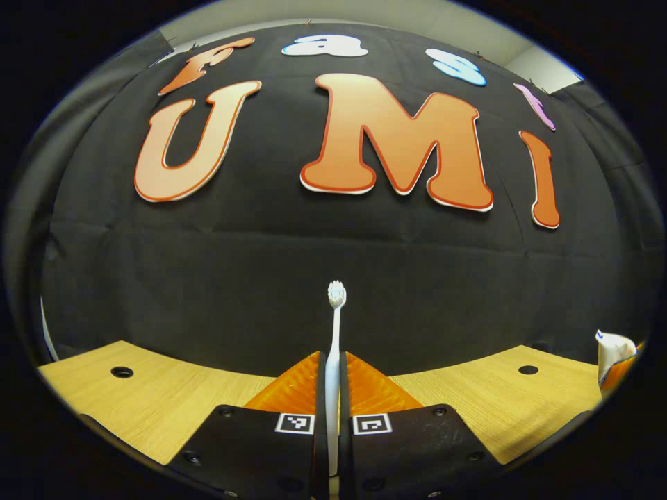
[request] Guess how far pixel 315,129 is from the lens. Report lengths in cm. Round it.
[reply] 36
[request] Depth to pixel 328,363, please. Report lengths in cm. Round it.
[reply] 12
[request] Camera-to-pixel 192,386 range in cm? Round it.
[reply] 29
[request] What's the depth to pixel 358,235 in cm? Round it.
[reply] 37
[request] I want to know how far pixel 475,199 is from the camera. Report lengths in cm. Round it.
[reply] 37
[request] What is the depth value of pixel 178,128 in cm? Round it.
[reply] 34
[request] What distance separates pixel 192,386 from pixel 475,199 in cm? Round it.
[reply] 71
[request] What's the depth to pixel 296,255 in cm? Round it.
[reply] 37
